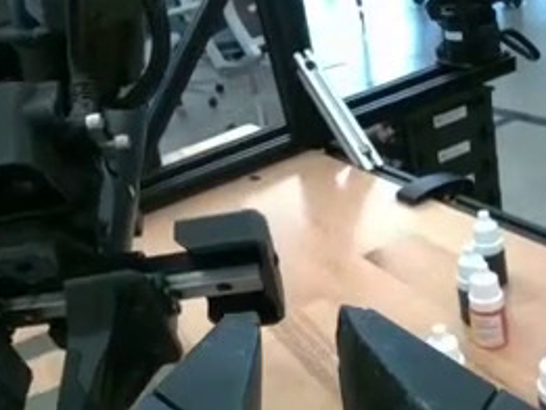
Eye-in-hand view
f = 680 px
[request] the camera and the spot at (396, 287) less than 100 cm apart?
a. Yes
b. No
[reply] a
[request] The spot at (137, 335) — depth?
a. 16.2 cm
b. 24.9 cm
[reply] b
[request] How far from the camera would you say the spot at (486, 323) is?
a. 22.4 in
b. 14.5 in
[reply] b
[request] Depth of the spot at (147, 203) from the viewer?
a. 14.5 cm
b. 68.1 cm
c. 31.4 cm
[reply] b
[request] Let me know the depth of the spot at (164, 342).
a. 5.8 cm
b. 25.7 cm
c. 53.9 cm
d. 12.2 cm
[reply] b
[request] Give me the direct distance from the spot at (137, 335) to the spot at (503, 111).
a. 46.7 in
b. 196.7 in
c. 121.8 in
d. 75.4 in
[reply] c
